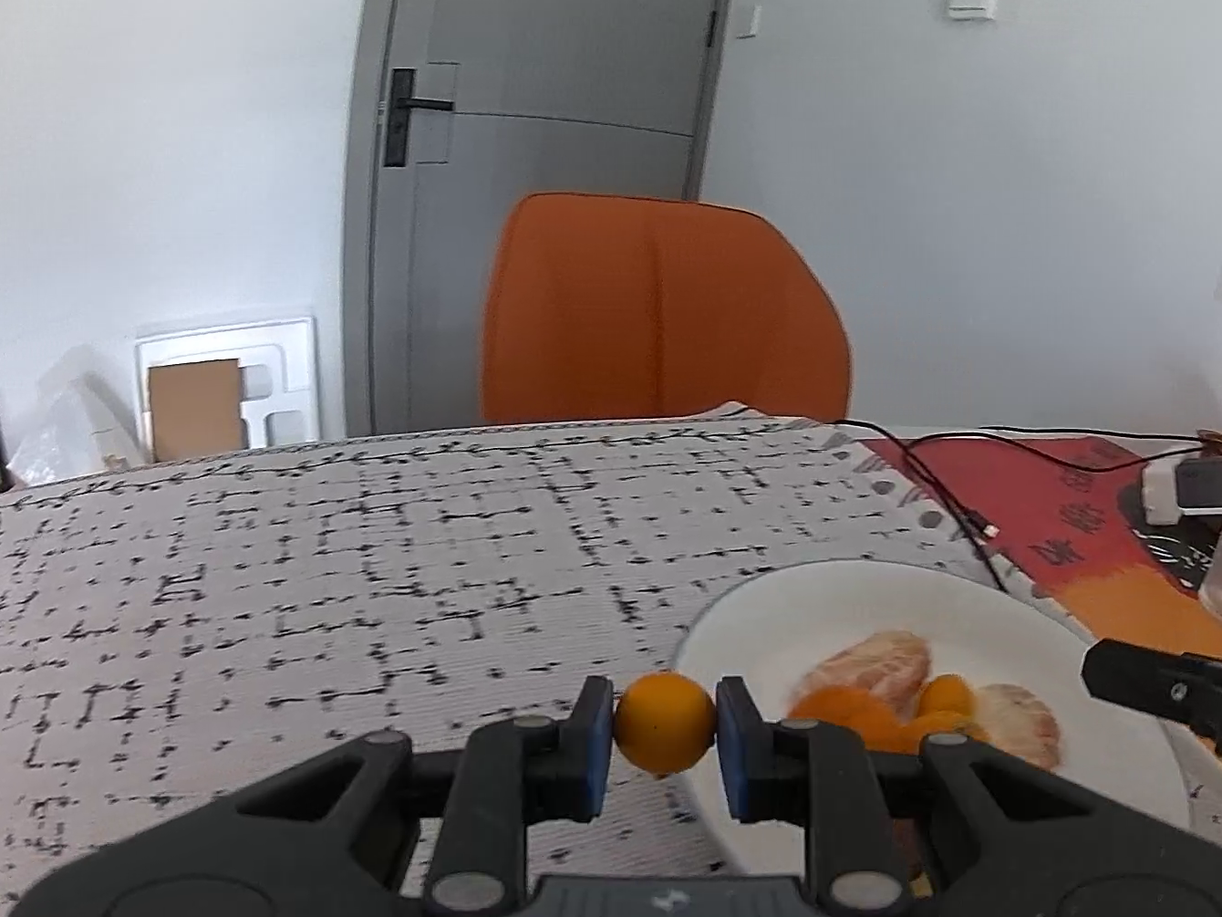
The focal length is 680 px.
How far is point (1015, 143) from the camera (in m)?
0.795
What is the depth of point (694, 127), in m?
1.520
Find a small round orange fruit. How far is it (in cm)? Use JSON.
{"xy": [662, 714], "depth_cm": 12.9}
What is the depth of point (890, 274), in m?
1.097
